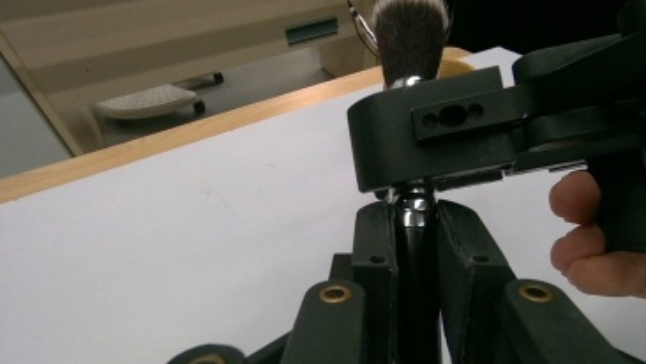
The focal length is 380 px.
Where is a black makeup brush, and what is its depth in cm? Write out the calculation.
Pixel: (412, 22)
Opposite edges: (378, 44), (443, 44)
Apparent size = 443 - 378 = 65 px
Real size ≈ 1.8 cm
Depth = focal length · real size / apparent size = 380 · 1.8 / 65 = 10.5 cm
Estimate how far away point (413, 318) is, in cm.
8.5
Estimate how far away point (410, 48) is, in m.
0.101
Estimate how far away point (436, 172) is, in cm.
8.1
